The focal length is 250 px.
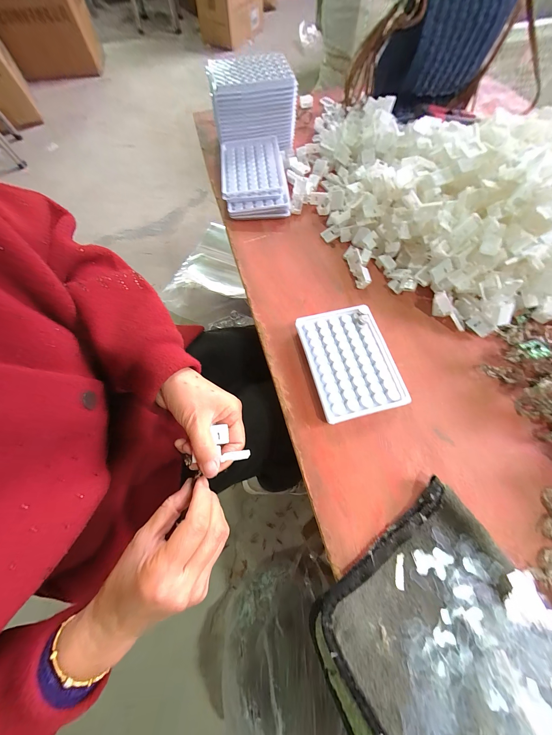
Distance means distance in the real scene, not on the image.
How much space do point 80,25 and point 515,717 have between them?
2622mm

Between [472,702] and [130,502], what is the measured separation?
0.365 m

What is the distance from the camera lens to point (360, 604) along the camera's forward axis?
0.676 ft

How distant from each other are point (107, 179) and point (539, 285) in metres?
1.584

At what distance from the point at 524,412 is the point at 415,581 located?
0.215 m

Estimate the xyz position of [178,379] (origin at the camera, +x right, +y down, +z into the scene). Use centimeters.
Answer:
(-9.8, 1.2, 24.7)

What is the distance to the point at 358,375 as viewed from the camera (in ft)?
0.919

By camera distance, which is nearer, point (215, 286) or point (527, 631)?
point (527, 631)

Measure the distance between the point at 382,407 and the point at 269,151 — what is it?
442 mm

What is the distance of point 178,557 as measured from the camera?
18.1cm

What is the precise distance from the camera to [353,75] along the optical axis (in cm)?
47.7

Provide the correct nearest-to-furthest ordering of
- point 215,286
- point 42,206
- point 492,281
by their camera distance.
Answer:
1. point 42,206
2. point 492,281
3. point 215,286

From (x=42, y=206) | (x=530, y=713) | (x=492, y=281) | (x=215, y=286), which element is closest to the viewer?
(x=530, y=713)

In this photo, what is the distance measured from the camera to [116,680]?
21.90 inches

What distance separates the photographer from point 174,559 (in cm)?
18.1

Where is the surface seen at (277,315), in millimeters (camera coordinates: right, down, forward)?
(2, -68, 323)

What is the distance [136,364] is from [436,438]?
1.063 feet

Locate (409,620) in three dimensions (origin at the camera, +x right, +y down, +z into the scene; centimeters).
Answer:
(11.1, 21.0, 20.5)

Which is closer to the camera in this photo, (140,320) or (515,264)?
(140,320)

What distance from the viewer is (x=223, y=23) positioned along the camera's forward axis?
131.9 cm

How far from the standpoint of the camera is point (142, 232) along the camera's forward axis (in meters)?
1.100

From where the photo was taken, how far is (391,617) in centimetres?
20.5

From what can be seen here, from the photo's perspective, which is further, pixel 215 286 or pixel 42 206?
pixel 215 286
